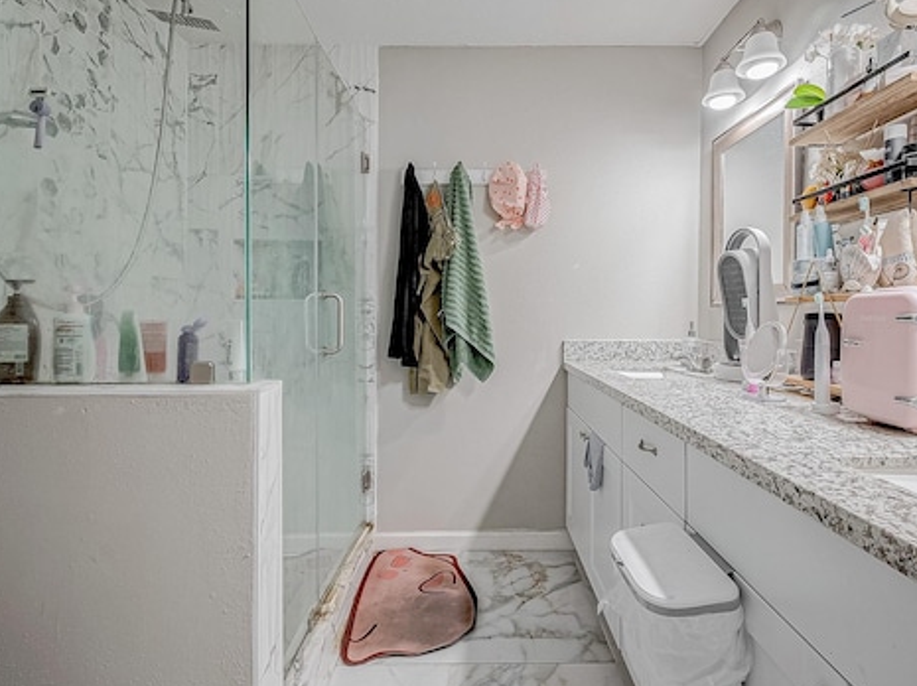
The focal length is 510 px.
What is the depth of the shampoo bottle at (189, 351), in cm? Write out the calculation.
Edges: (196, 319), (183, 384)
Real span ≈ 13.7 cm
Span in the image = √((196 - 183)² + (384 - 319)²) = 66 px
Depth = focal length · real span / span in the image = 510 · 13.7 / 66 = 105.9 cm
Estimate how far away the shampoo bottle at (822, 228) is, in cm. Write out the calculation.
Edges: (821, 205), (822, 258)
Real span ≈ 15.0 cm
Span in the image = √((822 - 821)² + (258 - 205)²) = 53 px
Depth = focal length · real span / span in the image = 510 · 15.0 / 53 = 144.3 cm
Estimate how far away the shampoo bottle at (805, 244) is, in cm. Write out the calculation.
Edges: (806, 209), (804, 289)
Real span ≈ 23.1 cm
Span in the image = √((806 - 804)² + (289 - 209)²) = 80 px
Depth = focal length · real span / span in the image = 510 · 23.1 / 80 = 147.3 cm
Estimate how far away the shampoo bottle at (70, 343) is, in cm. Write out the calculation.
Edges: (71, 293), (73, 383)
Real span ≈ 18.5 cm
Span in the image = √((73 - 71)² + (383 - 293)²) = 90 px
Depth = focal length · real span / span in the image = 510 · 18.5 / 90 = 104.8 cm
